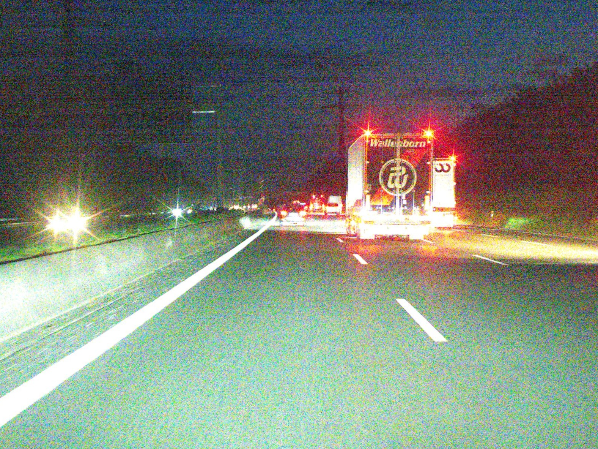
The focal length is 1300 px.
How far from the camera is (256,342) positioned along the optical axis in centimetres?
1453

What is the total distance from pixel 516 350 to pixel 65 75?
2677 inches

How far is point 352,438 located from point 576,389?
3.10 meters

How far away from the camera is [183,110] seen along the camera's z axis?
7757 centimetres

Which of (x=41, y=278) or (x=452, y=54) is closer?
(x=41, y=278)

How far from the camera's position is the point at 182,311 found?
18584 mm

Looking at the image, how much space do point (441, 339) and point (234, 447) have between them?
6888 mm

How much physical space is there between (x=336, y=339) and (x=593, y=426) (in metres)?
5.96

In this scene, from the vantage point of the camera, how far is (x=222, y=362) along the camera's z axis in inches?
502

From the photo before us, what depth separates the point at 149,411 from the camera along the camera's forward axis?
9693mm

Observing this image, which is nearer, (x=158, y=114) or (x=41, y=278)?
(x=41, y=278)

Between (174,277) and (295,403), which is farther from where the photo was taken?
(174,277)

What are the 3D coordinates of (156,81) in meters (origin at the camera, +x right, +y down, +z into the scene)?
(-8.64, -8.57, 78.88)

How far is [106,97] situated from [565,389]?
227 feet

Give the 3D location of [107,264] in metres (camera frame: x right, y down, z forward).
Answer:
(-3.15, 0.66, 21.47)

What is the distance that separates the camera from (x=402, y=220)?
45.9m

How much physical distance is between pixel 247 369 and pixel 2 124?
228 ft

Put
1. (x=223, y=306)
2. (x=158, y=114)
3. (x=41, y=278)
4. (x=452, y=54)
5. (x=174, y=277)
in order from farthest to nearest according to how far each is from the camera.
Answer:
(x=158, y=114)
(x=452, y=54)
(x=174, y=277)
(x=223, y=306)
(x=41, y=278)

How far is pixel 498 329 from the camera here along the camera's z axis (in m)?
16.1

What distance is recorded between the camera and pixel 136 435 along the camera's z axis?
8709 millimetres

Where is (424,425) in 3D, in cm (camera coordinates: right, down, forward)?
(88, 140, 914)

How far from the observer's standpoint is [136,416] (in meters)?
9.57

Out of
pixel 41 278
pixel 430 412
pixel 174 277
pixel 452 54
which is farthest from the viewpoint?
pixel 452 54
